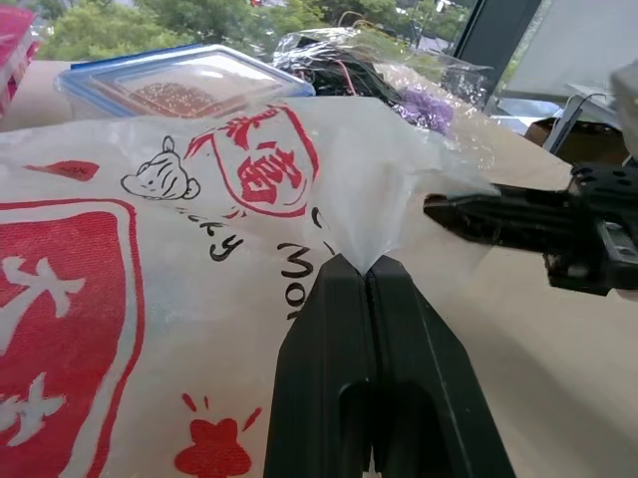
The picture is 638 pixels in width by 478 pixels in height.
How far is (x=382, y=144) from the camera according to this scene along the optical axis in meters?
0.122

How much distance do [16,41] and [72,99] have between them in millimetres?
69

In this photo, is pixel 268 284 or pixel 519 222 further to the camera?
pixel 519 222

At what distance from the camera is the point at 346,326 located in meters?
0.068

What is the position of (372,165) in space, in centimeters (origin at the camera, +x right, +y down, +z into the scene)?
(1.5, -2.2, 11.3)

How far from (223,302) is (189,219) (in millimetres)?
41

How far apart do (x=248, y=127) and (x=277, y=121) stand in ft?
0.042

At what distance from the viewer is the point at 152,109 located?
0.925 feet

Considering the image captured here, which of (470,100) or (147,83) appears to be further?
(470,100)

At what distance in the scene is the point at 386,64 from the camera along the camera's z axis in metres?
0.546

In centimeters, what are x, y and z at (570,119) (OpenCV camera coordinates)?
(83.9, -40.3, 128.7)

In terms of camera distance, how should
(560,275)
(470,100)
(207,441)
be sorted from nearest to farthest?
(207,441) → (560,275) → (470,100)

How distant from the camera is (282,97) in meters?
0.352

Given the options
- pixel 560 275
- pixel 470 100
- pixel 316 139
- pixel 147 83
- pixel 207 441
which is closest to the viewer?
pixel 207 441

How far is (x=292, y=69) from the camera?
48.6 cm

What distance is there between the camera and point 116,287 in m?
0.113

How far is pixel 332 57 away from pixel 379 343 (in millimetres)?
500

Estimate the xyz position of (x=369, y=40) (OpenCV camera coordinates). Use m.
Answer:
(0.071, -0.286, 0.553)

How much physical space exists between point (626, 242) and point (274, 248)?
146 mm

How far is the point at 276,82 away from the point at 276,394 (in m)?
0.366

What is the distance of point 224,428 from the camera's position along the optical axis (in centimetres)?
9.4

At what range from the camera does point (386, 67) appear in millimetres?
538
